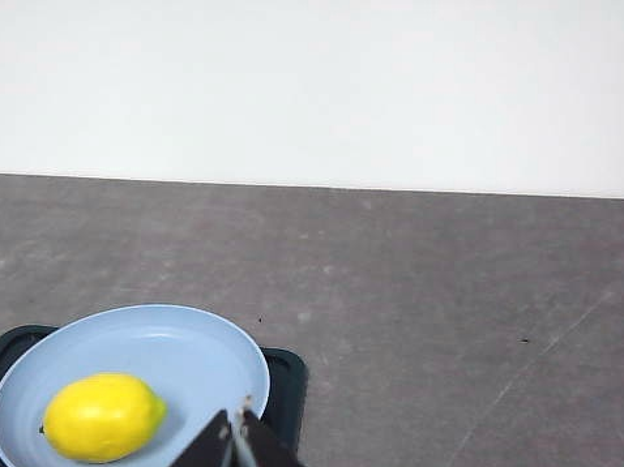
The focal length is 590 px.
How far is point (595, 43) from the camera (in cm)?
61.6
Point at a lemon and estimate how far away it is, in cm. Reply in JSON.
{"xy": [102, 415], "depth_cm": 37.7}
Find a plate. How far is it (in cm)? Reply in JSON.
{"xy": [172, 346], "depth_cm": 49.6}
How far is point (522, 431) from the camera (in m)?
0.42
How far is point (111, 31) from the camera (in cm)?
70.5
